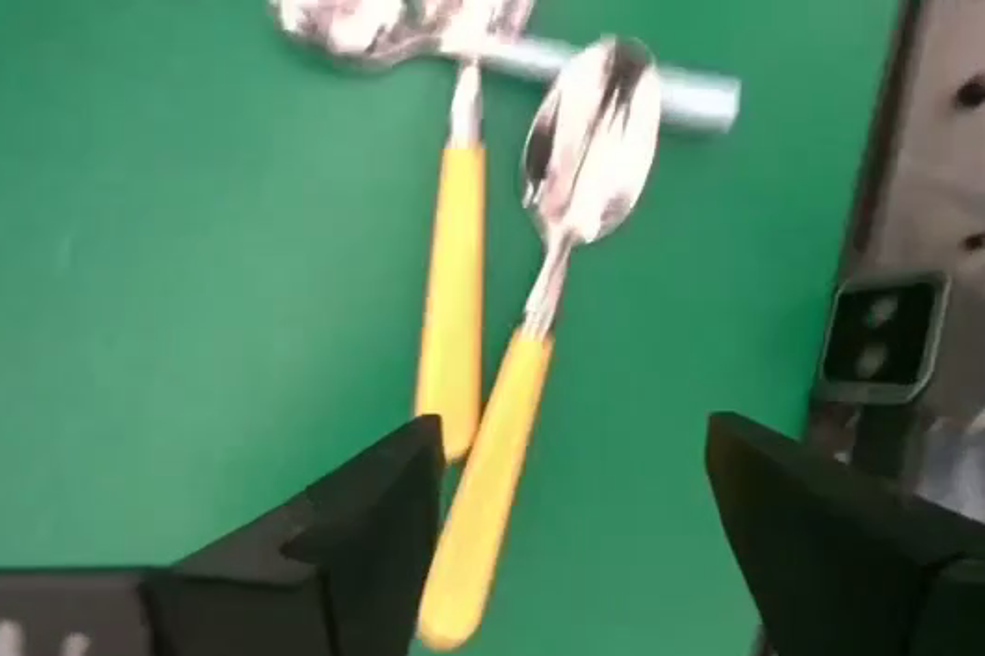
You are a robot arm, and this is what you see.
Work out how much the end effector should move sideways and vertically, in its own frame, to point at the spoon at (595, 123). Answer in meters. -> right 0.015 meters and up 0.055 meters
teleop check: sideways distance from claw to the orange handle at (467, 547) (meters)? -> left 0.025 meters
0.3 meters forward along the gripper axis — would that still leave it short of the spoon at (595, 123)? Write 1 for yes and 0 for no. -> 0
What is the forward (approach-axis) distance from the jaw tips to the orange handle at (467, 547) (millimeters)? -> 51 millimeters
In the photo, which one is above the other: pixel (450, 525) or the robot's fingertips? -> the robot's fingertips
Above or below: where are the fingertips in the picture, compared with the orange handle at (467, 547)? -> above
